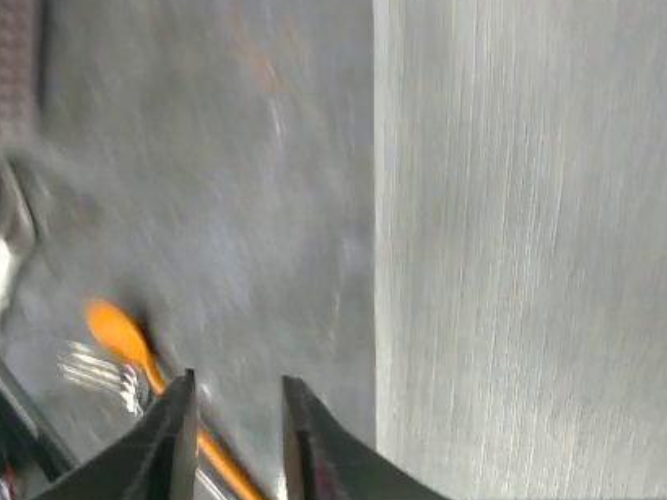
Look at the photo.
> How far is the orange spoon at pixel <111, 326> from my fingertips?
Approximately 220 mm
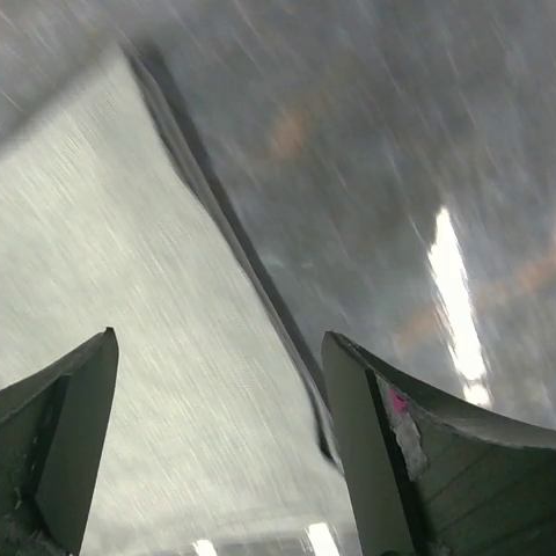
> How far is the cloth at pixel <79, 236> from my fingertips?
Approximately 124 mm
